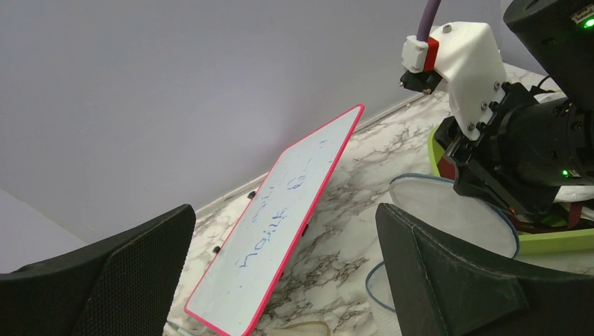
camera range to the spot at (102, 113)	60.9 centimeters
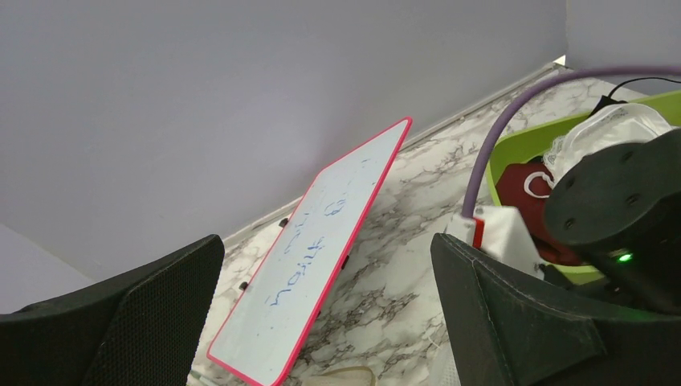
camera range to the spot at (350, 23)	63.2 centimeters
